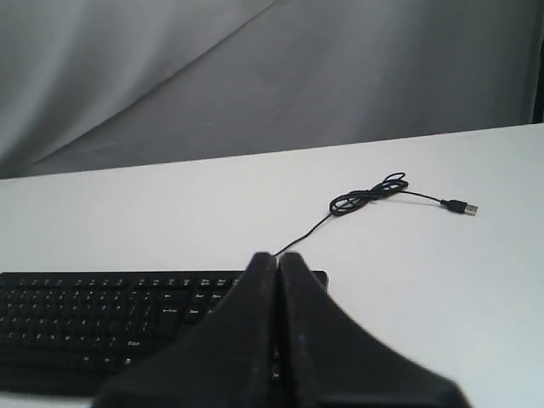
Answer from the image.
From the end effector fingertips to the keyboard near (76, 327) it is 40.9 centimeters.
